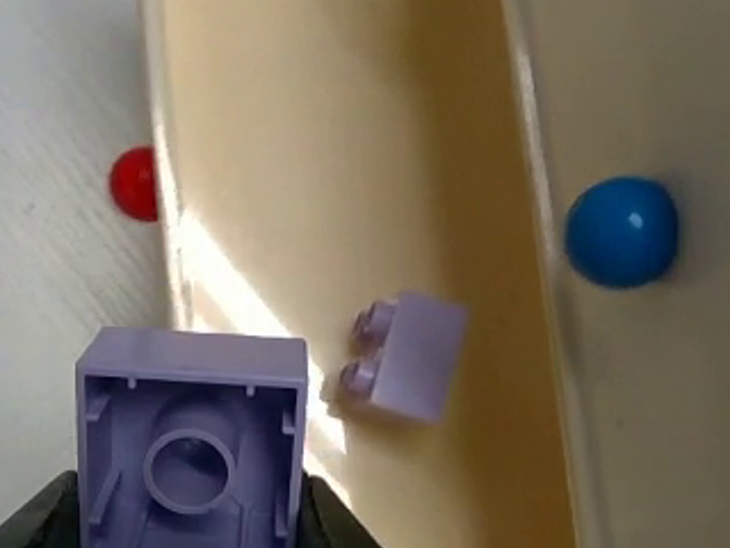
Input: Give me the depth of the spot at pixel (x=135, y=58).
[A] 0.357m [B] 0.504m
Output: [A] 0.357m
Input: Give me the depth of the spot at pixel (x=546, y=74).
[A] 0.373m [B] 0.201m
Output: [B] 0.201m
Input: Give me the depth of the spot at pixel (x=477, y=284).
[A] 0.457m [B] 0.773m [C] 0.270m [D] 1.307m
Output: [C] 0.270m
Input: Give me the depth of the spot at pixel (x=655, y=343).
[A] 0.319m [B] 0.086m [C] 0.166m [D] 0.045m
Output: [C] 0.166m
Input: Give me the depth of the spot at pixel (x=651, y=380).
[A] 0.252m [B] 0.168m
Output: [B] 0.168m
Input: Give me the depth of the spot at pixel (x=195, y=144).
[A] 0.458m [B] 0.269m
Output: [B] 0.269m
